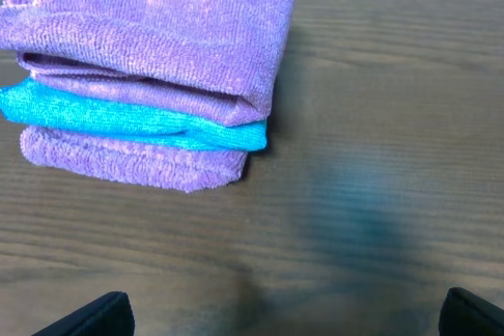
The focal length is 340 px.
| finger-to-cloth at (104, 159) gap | 173 millimeters. |
